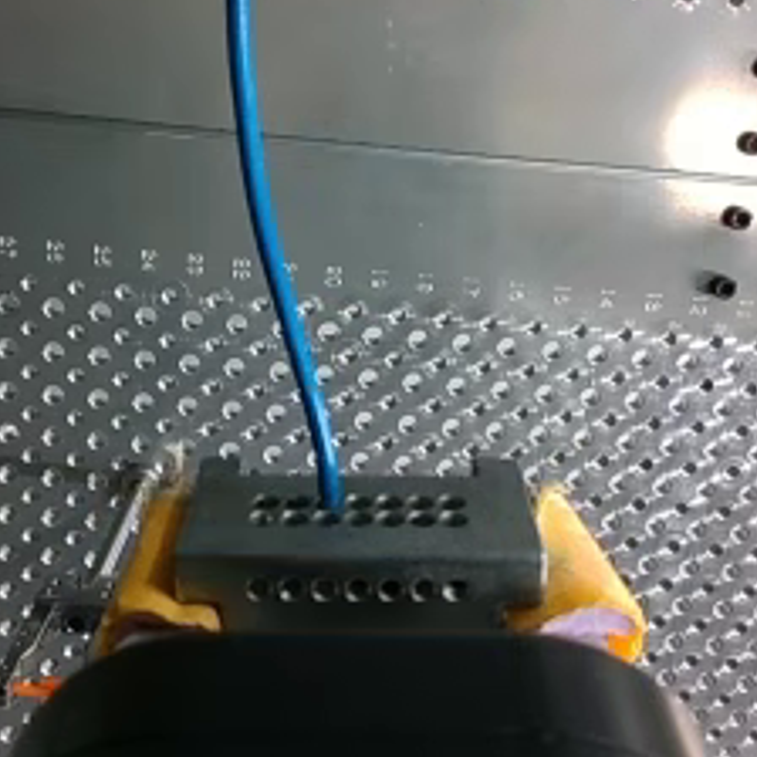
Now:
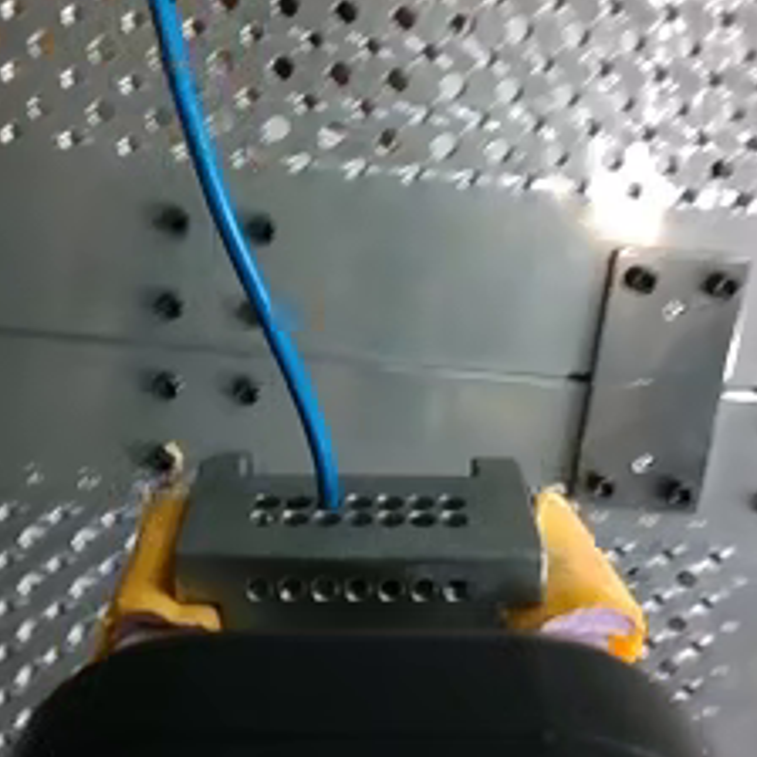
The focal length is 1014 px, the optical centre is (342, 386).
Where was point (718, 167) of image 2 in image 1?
out of view
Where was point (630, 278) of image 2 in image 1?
out of view
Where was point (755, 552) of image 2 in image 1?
out of view
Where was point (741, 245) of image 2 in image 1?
out of view
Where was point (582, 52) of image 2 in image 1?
out of view
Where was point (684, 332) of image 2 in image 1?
out of view
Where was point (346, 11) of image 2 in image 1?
out of view
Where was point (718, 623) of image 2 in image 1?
out of view
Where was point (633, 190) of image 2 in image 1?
out of view
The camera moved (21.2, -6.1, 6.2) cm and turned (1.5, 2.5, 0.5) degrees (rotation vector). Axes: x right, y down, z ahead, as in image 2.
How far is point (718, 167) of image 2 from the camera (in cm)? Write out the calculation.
Same point in image 1: out of view, so can't triangulate
Depth ≈ 37.0 cm
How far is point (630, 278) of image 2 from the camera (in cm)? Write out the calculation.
Same point in image 1: out of view, so can't triangulate
Depth ≈ 37.1 cm
